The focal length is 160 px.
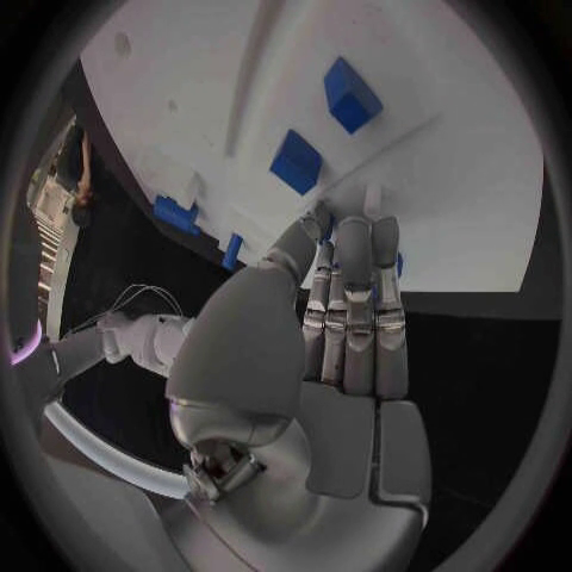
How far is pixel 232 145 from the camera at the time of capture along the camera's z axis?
0.090 metres

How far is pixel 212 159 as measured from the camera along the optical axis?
10.7 centimetres

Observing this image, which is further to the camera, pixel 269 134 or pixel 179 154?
pixel 179 154

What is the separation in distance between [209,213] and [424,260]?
261 millimetres

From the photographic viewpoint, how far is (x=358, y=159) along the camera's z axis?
0.213 ft

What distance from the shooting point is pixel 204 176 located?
13.3cm

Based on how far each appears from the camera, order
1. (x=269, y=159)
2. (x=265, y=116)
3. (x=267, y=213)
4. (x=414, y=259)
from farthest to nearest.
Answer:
(x=267, y=213) → (x=414, y=259) → (x=269, y=159) → (x=265, y=116)

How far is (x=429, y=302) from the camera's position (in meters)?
0.194

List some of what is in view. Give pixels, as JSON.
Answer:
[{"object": "board", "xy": [476, 179]}]

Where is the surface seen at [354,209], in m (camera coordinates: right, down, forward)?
(0.046, -0.043, 0.104)

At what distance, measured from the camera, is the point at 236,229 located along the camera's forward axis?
0.618 feet

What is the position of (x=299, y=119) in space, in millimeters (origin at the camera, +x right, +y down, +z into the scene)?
(5, -60, 59)

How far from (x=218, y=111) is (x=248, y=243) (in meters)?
0.154

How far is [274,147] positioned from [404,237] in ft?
0.346

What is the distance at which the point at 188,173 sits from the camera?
0.406 feet

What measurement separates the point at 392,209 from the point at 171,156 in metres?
0.183

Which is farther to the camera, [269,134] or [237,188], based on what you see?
[237,188]

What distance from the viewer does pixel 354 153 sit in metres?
0.063
